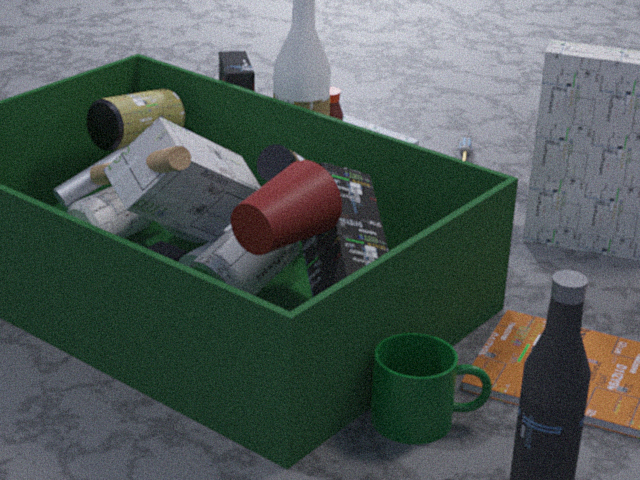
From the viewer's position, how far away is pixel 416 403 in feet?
4.08

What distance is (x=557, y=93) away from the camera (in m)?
1.56

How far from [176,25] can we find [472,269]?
115.9 centimetres

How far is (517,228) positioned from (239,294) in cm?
61.7

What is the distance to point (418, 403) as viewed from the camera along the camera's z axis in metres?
1.25

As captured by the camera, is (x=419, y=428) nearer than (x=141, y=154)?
Yes

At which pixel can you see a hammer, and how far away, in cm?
[97,176], 155.0 cm

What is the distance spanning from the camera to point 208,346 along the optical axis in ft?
4.05

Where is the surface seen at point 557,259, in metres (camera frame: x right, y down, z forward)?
(0.301, 0.025, 1.621)

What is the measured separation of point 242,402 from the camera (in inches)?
48.53

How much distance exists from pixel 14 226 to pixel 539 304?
0.61 m

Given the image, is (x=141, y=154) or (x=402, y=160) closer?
(x=141, y=154)

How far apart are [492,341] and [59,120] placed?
641 millimetres

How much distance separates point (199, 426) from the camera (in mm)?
1283

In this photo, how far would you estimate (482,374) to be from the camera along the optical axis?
4.164ft

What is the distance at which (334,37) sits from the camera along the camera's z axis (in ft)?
7.74

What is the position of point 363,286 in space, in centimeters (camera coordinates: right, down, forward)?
(4.2, 4.5, 123.1)

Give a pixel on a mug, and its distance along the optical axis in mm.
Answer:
[419, 398], 1242 mm
